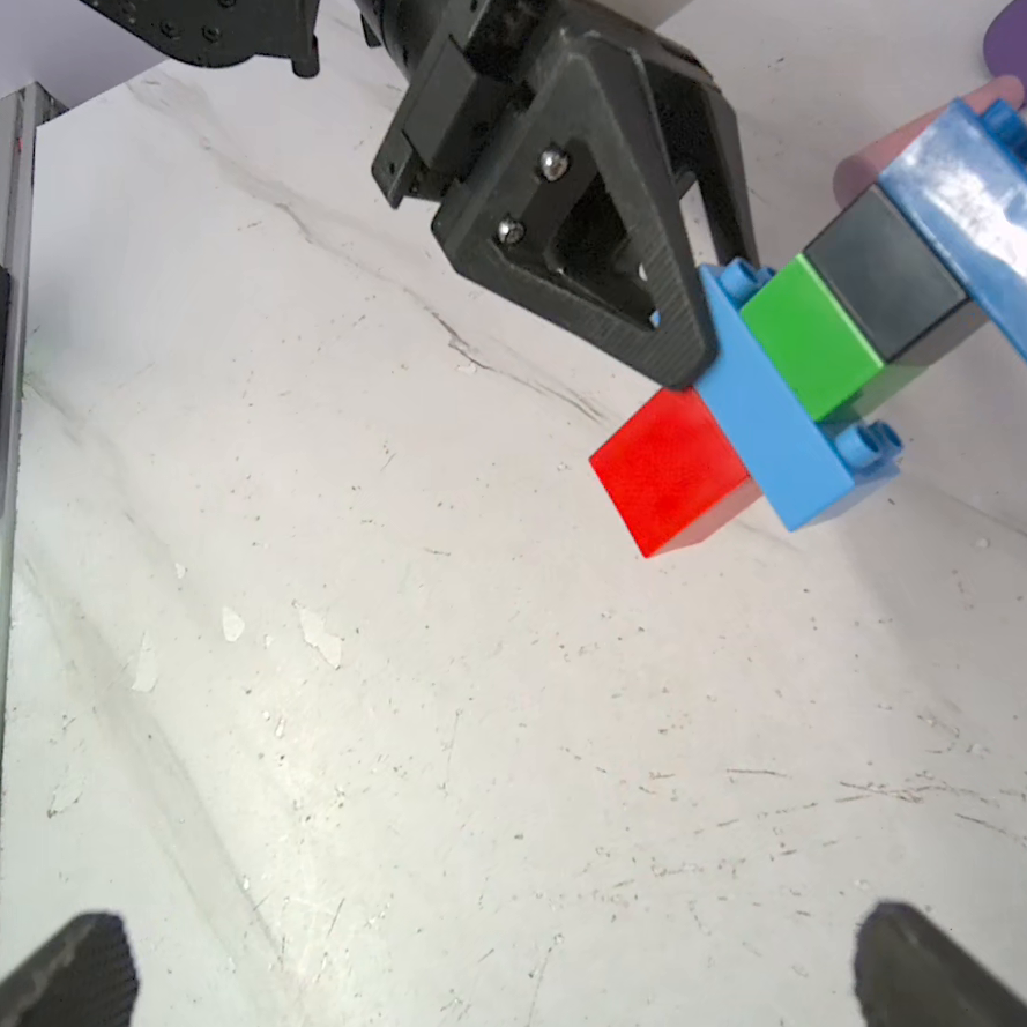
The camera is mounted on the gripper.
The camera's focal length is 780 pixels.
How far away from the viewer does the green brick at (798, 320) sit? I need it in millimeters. 183 millimeters
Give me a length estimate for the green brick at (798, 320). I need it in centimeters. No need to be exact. 4 centimeters
